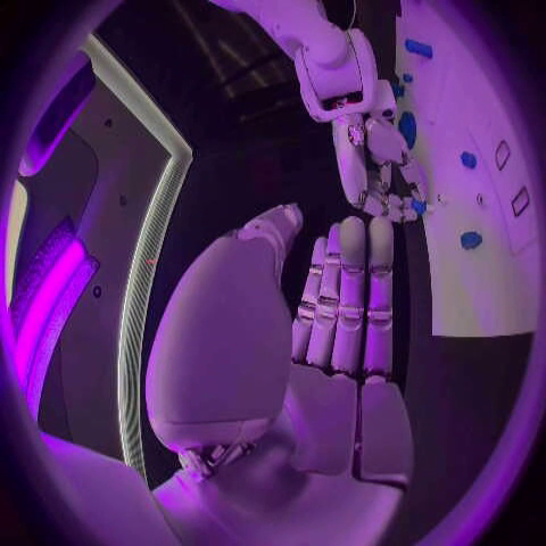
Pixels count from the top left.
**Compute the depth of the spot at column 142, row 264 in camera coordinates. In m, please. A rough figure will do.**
That's 1.10 metres.

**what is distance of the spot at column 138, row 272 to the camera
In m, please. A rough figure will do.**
Somewhere near 1.07 metres.

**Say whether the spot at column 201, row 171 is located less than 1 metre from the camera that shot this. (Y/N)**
N

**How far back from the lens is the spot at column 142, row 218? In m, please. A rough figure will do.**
About 1.10 metres.

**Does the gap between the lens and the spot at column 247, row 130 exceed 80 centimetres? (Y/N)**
Y

